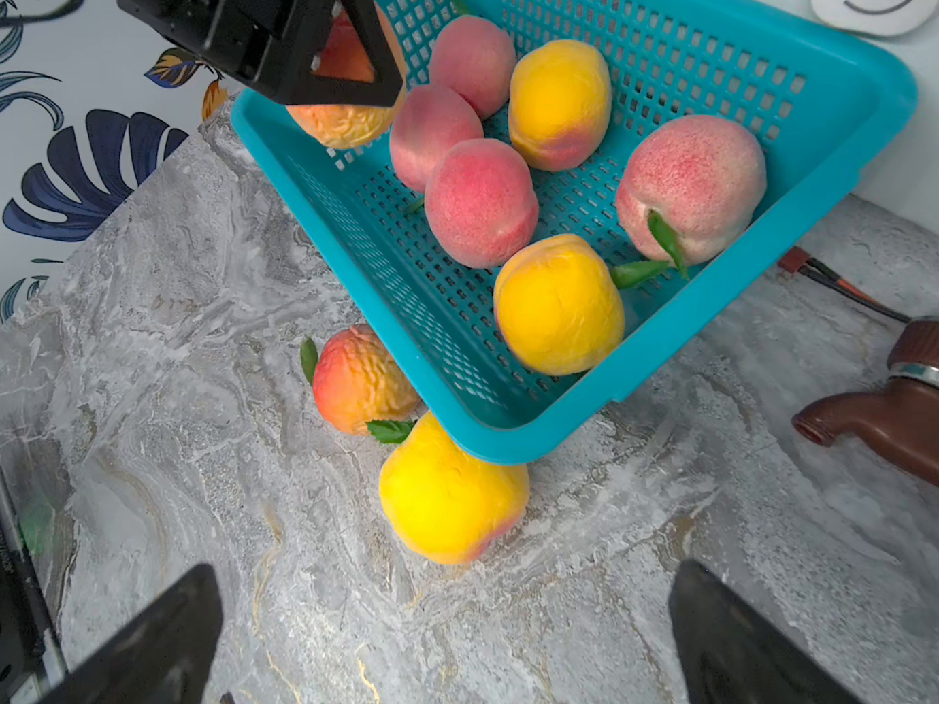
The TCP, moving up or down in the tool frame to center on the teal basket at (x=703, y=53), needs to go 4.1 inches up.
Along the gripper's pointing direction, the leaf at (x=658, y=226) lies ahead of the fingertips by 7.9 inches.
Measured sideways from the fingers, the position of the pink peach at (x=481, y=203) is 0.7 inches to the right.
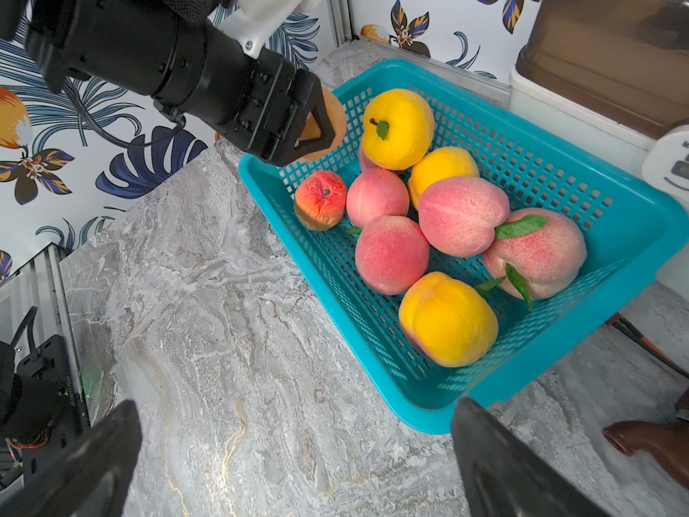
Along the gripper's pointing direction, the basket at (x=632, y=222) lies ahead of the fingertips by 6.9 inches.
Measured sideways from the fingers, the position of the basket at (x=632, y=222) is 10.6 inches to the right.
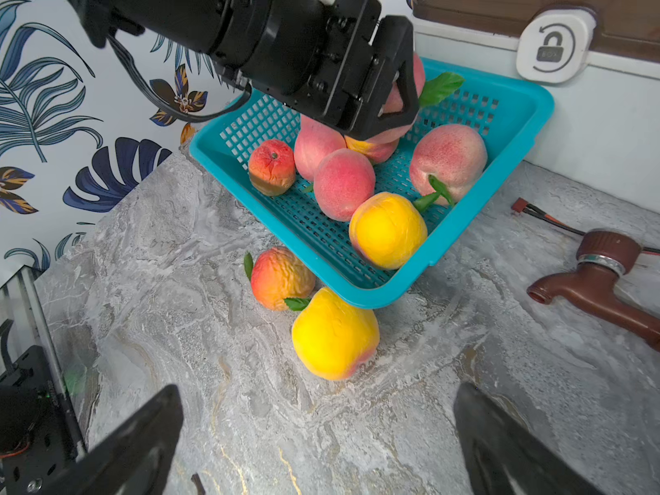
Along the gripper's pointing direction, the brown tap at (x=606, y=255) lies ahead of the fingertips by 5.8 inches.
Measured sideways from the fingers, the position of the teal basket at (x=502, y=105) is 7.1 inches to the right.
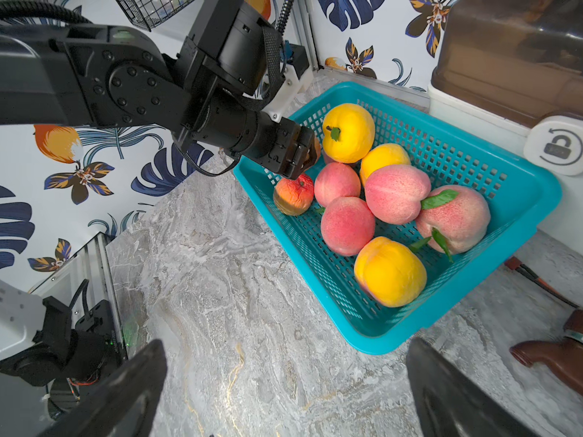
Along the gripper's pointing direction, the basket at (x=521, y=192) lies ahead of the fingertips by 7.4 inches.
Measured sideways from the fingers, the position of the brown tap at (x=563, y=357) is 10.4 inches to the right.
